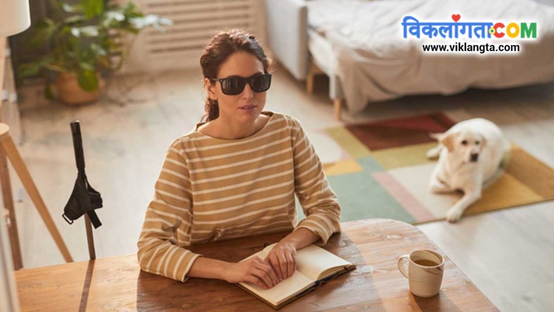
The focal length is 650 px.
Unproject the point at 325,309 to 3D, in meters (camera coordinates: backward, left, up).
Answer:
(-1.34, -0.10, -0.31)

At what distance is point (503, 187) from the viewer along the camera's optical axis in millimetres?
3250

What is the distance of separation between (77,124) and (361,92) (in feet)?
9.15

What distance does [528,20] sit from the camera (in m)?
4.23

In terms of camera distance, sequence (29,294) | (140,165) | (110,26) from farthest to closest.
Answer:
1. (110,26)
2. (140,165)
3. (29,294)

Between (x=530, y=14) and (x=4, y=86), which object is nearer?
(x=4, y=86)

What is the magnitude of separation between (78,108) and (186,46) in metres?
1.17

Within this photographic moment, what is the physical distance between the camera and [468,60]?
13.3 ft

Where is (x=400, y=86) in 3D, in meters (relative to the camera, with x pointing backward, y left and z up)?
(-4.03, -0.76, 0.43)

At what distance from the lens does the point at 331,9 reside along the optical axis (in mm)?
4719

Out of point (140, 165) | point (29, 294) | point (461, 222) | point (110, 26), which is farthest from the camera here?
point (110, 26)

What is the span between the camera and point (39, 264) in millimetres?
2752

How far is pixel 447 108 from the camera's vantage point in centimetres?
427

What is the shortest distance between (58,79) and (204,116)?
299 centimetres

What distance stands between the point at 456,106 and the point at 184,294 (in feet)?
10.7

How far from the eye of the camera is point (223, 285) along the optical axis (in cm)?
143

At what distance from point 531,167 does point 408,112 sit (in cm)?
99

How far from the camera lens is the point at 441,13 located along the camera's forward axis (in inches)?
176

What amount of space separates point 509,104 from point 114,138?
8.37 ft

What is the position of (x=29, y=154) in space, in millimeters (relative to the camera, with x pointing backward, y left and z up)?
(-3793, 1437, 8)

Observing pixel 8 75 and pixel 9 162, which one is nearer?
pixel 9 162

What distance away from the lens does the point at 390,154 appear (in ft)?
12.0
